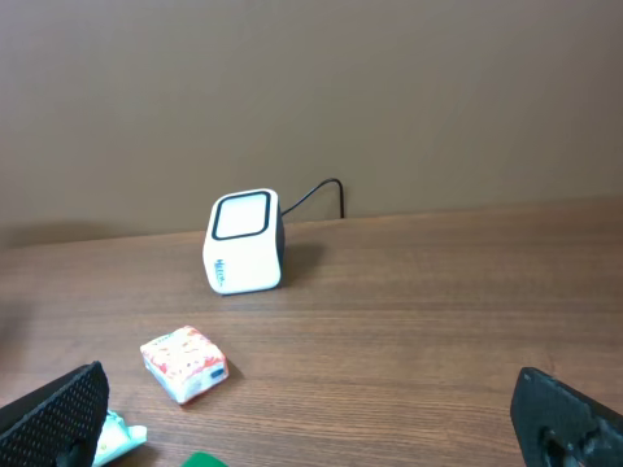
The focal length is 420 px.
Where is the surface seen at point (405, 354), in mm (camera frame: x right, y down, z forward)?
(81, 105, 363)

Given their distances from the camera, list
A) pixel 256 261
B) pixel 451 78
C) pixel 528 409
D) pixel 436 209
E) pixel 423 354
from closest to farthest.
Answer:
pixel 528 409
pixel 423 354
pixel 256 261
pixel 451 78
pixel 436 209

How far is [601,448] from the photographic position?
2.63 inches

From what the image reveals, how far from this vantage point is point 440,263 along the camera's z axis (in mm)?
482

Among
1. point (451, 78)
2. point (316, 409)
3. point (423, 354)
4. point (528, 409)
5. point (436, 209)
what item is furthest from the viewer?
point (436, 209)

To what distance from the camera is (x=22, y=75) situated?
653mm

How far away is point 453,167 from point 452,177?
13 mm

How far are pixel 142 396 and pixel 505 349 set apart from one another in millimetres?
318

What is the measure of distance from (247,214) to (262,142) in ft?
0.49

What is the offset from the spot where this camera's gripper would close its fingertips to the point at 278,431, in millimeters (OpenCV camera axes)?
(-24, 115, 222)

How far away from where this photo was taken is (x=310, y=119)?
588mm

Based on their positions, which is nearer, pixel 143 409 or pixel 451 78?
pixel 143 409

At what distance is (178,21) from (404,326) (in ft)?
1.60

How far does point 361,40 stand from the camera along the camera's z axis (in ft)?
1.73

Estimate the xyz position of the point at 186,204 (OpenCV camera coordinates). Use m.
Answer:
(-0.209, -0.049, 0.701)

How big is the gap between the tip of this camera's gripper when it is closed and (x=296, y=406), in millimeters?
261

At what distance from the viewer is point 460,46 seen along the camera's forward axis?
505 mm

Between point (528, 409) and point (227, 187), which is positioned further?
point (227, 187)

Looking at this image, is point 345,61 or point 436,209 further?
point 436,209

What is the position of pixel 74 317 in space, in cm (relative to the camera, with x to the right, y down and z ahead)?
(-30.0, 10.6, 53.0)

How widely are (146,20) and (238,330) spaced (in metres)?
0.44

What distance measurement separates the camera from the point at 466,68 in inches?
20.27

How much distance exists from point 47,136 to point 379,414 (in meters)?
0.69

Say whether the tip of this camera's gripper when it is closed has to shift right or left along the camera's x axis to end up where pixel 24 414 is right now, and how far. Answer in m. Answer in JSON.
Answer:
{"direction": "left", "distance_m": 0.047}

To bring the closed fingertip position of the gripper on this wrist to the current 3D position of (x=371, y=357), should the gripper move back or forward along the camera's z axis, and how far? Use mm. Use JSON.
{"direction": "forward", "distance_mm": 272}

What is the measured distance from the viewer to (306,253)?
567 millimetres

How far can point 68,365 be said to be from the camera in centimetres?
44.1
